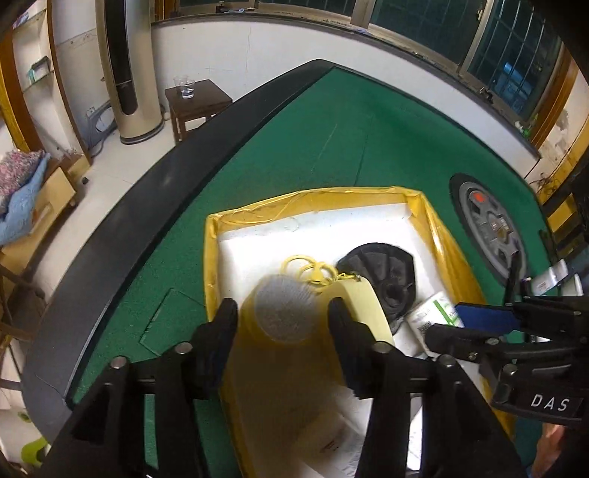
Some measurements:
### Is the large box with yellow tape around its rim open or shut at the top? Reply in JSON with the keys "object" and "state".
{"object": "box with yellow-taped rim", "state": "open"}

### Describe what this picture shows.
Black robot gripper parts reach over a white-lined box with yellow edging that holds several small items, on a green-topped table in a room with windows.

### What is the depth value of point 286,425?
10.1 centimeters.

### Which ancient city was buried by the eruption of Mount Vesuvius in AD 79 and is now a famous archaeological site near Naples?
Pompeii was buried by the eruption of Mount Vesuvius in AD 79.

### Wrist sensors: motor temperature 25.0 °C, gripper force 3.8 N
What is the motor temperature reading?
The motor temperature is 25.0 °C.

### Is point 186,285 or is point 313,111 the farther one from the camera?
Point 313,111.

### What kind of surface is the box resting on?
It is resting on a green tabletop with a wide black border.

### How far off is point 206,177 from whoever took this picture?
19.3 centimeters.

### Range to the point at 434,310?
12.9 centimeters.

